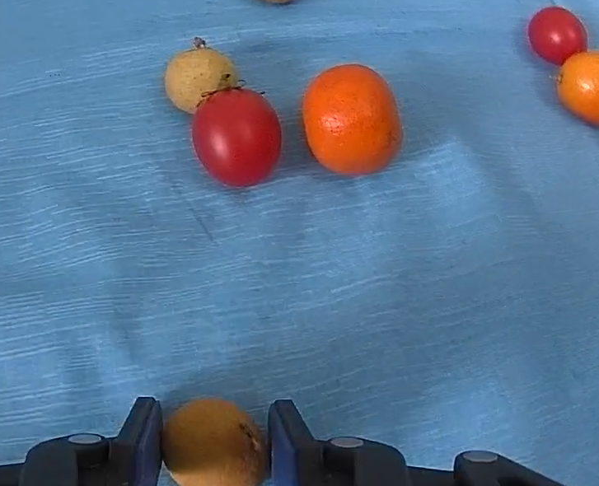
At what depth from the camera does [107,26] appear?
0.235 metres

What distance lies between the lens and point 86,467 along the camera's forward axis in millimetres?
95

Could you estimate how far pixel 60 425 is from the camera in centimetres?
15.4

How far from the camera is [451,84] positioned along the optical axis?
24.7 cm

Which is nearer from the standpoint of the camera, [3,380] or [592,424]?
[3,380]

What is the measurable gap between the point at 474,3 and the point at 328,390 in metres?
0.209

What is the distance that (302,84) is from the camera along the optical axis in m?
0.233

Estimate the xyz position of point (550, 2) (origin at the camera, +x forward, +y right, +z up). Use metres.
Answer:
(0.296, 0.139, 0.129)

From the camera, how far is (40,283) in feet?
0.574

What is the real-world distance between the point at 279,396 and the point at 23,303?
81 millimetres

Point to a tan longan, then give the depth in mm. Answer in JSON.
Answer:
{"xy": [216, 449], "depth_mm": 131}

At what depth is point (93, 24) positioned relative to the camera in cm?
23.5

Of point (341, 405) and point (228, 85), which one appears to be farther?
point (228, 85)

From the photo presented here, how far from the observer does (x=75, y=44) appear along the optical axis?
0.747 feet

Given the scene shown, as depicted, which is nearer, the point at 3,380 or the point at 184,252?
the point at 3,380

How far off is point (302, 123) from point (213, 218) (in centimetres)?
5.3

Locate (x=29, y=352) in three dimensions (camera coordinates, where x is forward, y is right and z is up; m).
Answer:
(0.163, -0.078, -0.031)

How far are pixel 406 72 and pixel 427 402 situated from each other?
0.447 ft
